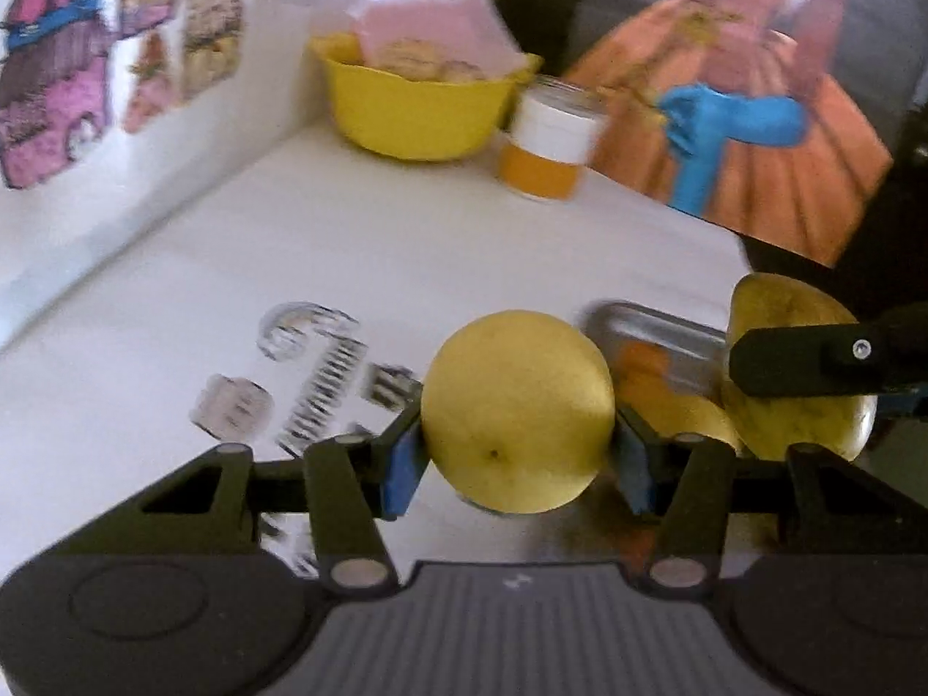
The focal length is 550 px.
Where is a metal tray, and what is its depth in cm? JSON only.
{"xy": [695, 349], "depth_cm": 36.6}
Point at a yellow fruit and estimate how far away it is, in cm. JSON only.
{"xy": [516, 398], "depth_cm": 12.3}
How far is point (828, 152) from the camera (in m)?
0.79
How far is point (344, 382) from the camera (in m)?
0.26
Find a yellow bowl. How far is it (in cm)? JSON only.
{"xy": [386, 113], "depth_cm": 43.6}
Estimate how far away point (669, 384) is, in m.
0.33
